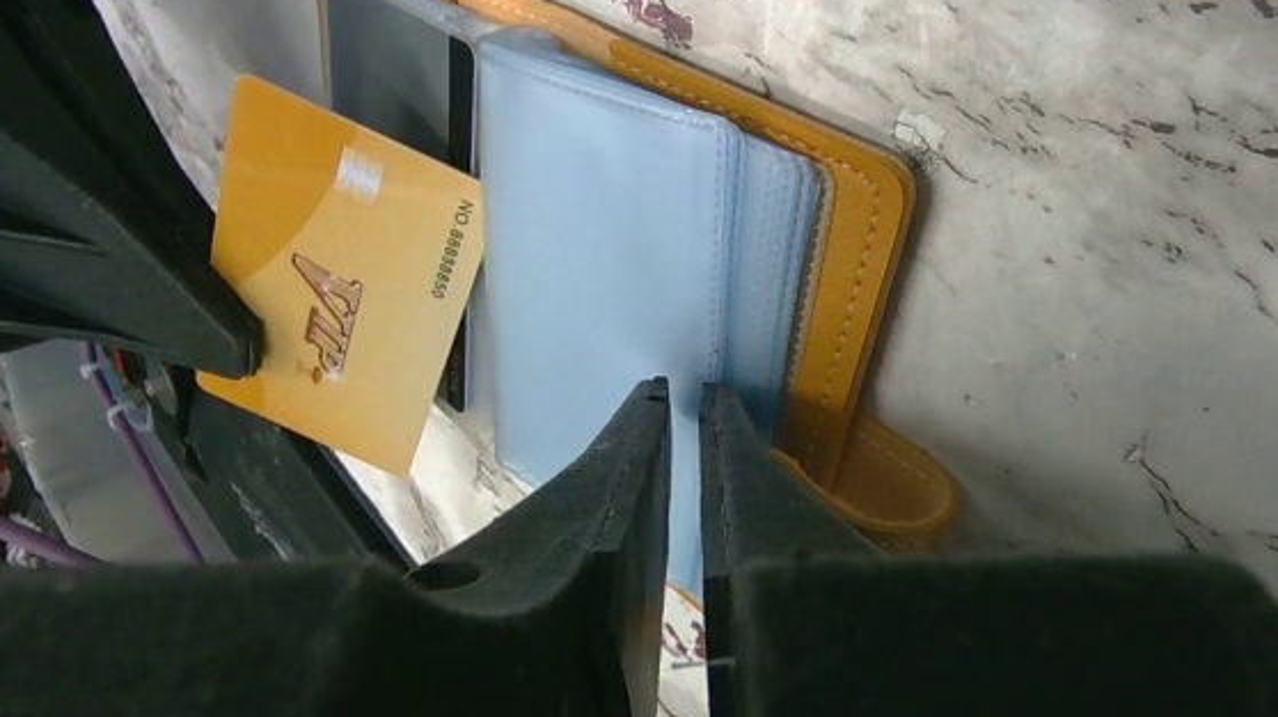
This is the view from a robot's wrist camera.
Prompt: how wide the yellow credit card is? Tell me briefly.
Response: Roughly 5.5 centimetres.

